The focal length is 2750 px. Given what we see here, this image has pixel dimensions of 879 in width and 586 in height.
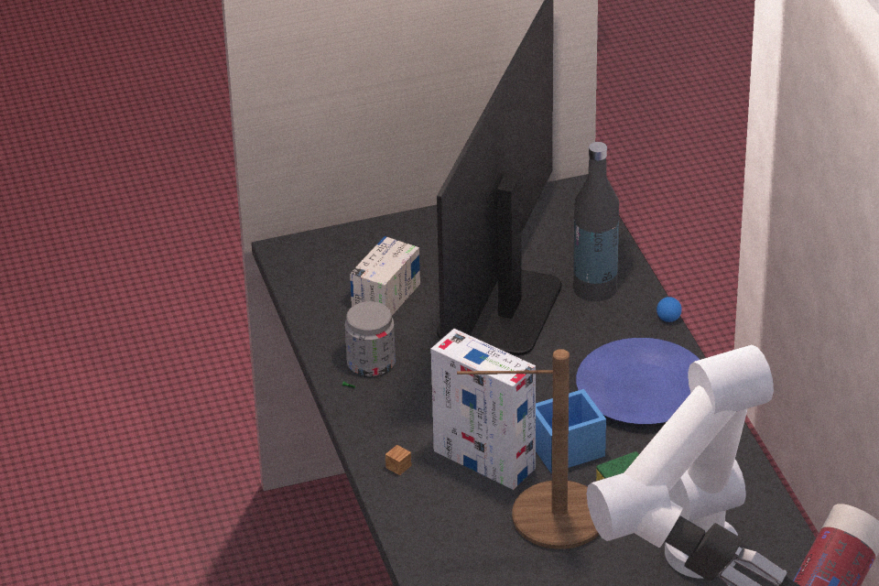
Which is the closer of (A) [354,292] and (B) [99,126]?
(A) [354,292]

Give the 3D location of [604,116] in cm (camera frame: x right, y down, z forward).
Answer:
(37.6, -40.1, 627.2)

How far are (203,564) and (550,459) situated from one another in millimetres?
1007

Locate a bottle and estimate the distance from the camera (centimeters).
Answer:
(596, 232), 466.4 centimeters

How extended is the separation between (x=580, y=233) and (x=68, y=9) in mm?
2364

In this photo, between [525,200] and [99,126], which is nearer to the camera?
[525,200]

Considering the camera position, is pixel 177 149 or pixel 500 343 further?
pixel 177 149

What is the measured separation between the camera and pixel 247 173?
15.900ft

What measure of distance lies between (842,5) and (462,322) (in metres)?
0.82

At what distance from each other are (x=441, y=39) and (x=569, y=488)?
89.0 centimetres

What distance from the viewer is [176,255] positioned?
5901 millimetres

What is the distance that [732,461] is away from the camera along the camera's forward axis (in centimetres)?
408.9

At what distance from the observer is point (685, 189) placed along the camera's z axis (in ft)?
19.84

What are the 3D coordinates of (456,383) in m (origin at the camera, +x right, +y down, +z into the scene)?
(0.027, 0.142, 4.334)

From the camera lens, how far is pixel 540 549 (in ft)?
14.04

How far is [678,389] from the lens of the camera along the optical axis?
456.6 centimetres

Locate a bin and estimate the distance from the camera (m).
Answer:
[580, 430], 4.388 m

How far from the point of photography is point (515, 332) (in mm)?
4681

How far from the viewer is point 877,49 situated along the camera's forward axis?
14.603 ft
